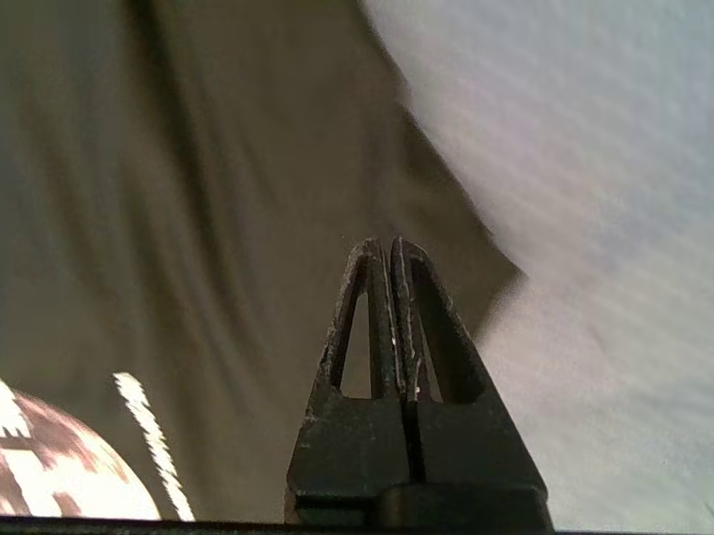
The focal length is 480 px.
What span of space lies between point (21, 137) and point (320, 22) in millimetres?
106

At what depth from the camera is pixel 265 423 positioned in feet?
0.56

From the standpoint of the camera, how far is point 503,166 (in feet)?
0.47

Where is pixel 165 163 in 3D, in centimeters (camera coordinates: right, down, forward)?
(-5.9, -3.2, 14.6)

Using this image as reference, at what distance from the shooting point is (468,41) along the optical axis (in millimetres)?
134

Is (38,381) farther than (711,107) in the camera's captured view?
Yes

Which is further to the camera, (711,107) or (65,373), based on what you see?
(65,373)

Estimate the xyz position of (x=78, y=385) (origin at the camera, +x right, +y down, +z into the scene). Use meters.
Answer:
(-0.109, 0.046, 0.185)

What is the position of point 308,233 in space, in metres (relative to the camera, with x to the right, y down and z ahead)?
(-0.015, -0.010, 0.148)

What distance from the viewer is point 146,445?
18.8 cm

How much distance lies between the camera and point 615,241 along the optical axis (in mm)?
147

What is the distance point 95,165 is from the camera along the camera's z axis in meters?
0.15

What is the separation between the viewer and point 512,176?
144 mm

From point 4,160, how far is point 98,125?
4.3cm

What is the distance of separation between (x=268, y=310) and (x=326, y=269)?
25mm

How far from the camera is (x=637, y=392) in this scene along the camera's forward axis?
0.16 meters

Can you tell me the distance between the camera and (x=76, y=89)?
14.3cm

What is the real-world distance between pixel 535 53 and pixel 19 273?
18.8cm

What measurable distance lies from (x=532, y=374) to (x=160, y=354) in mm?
133

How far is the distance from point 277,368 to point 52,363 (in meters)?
0.09
